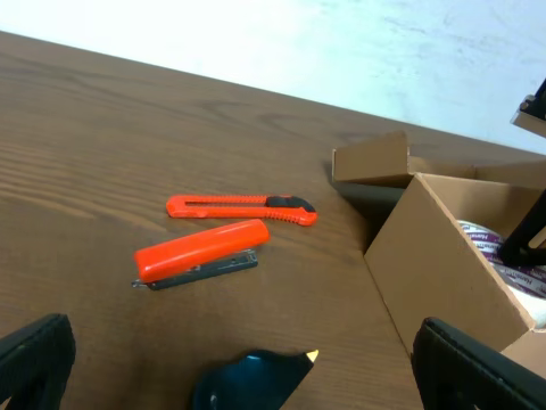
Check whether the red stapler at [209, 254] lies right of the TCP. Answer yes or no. no
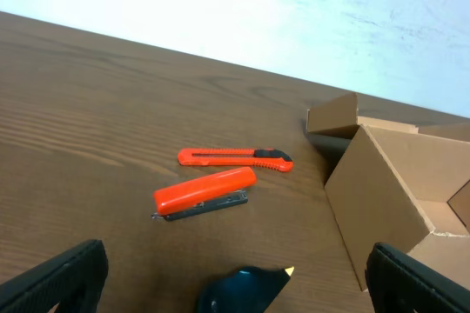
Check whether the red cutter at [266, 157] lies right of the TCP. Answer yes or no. yes
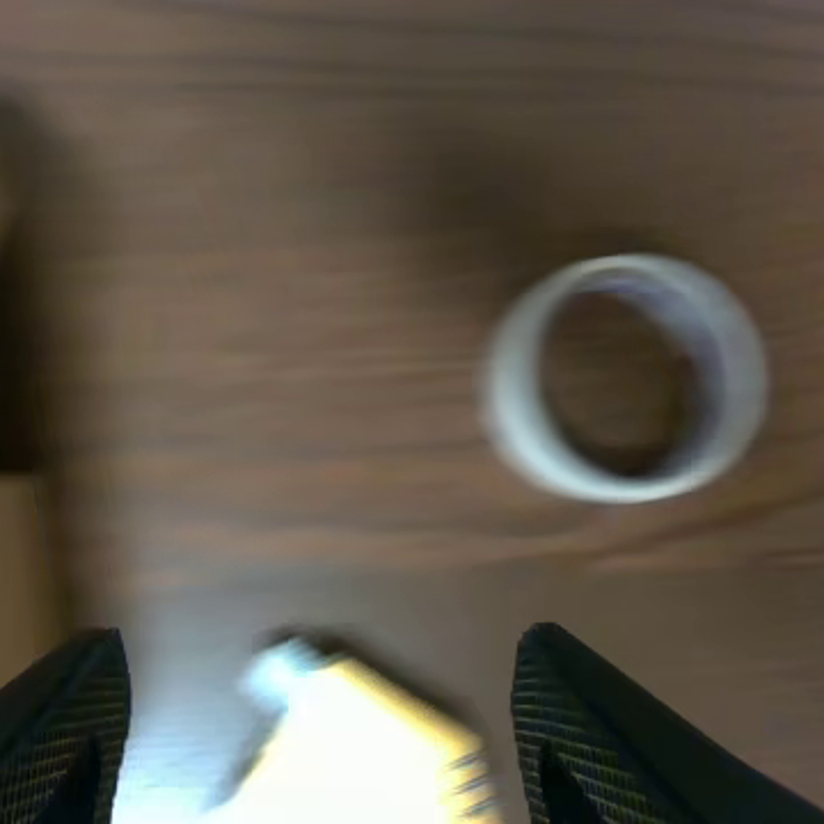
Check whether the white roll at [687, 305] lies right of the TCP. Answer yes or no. yes
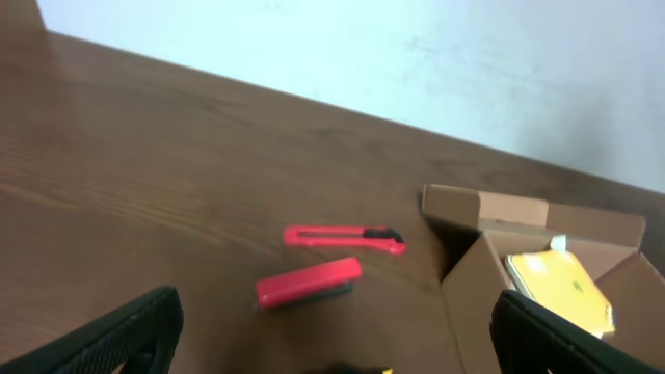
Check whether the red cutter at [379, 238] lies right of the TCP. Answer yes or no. yes
